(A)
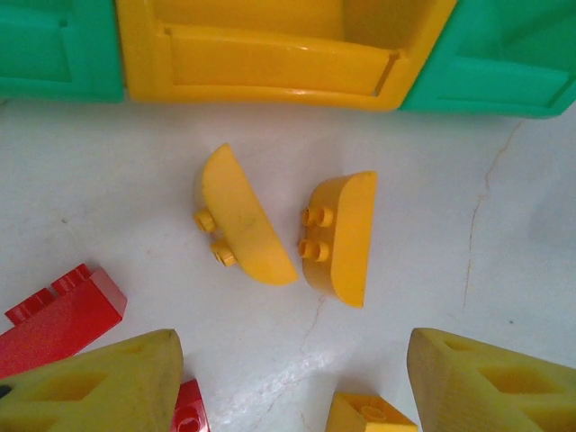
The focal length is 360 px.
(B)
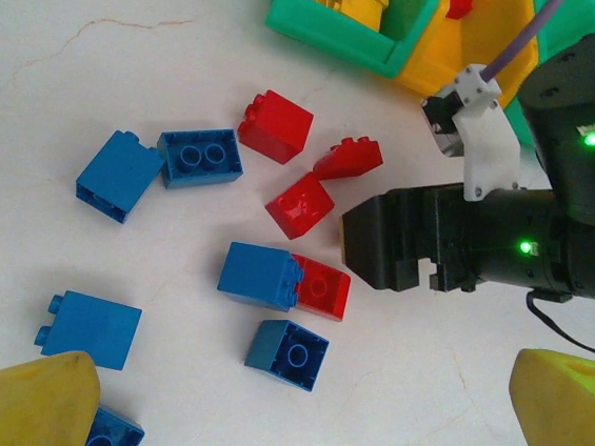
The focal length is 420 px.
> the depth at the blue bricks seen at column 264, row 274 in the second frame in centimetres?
24.6 cm
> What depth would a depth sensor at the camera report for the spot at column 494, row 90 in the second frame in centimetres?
23.0 cm
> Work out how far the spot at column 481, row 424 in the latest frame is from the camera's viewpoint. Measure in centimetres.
35.4 cm
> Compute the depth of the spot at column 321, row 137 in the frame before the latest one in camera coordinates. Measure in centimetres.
18.9 cm
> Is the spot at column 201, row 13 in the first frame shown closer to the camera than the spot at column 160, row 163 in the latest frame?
yes
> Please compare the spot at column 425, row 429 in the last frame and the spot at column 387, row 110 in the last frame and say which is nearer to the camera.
the spot at column 425, row 429 in the last frame
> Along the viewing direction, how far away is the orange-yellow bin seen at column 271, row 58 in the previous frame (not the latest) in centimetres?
13.3 cm
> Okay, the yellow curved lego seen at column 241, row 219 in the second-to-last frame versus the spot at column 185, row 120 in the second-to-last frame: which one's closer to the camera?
the yellow curved lego seen at column 241, row 219 in the second-to-last frame
